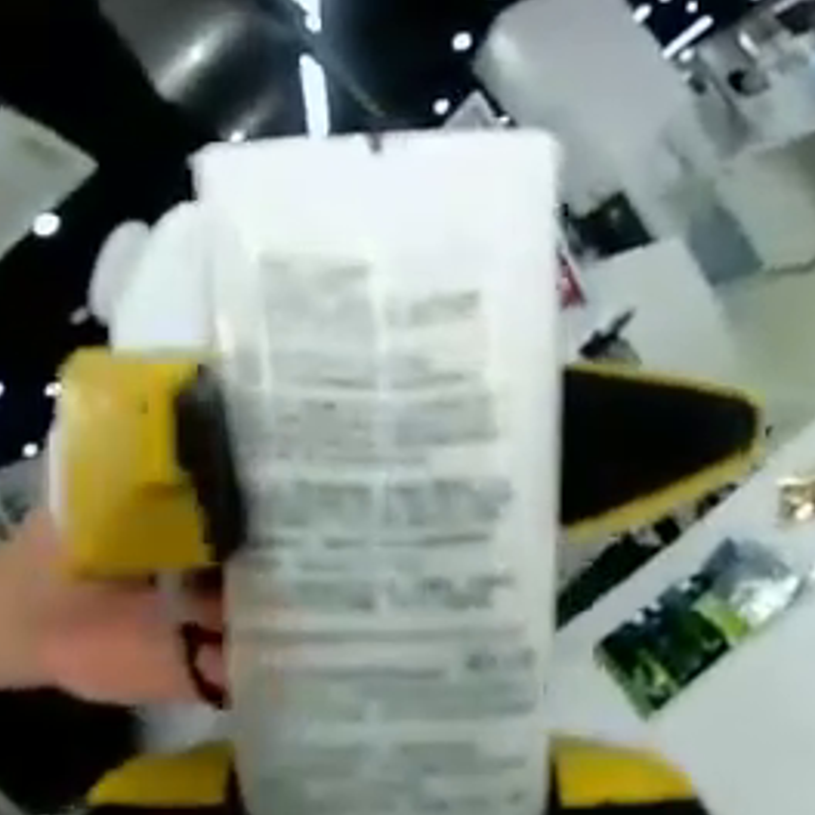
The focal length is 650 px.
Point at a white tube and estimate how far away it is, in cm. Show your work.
Pixel: (381, 622)
Edges: (230, 658), (548, 653)
Apparent size = √((548 - 230)² + (658 - 653)²) = 318 px
True size ≈ 4.1 cm
Depth = focal length × true size / apparent size = 650 × 4.1 / 318 = 8.4 cm
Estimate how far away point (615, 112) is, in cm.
384.1
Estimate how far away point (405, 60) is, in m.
4.128
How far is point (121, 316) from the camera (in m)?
0.161
